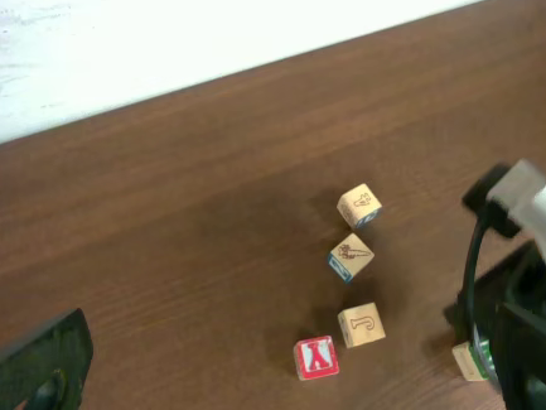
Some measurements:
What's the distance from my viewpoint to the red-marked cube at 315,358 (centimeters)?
33.8 centimeters.

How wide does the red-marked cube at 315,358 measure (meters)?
0.033 meters.

